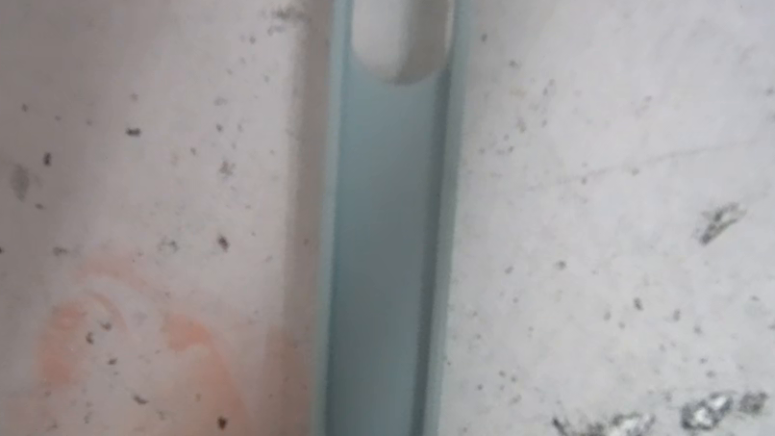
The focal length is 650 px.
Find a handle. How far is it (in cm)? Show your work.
Position in the image: (389, 174)
Opposite edges: (326, 167), (455, 176)
Span in pixels = √((455 − 326)² + (176 − 167)²) = 129 px
Real span ≈ 1.9 cm
Distance = focal length × real span / span in pixels = 650 × 1.9 / 129 = 9.6 cm
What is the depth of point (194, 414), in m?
0.100
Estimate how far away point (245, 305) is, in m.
0.098
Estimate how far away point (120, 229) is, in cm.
9.8
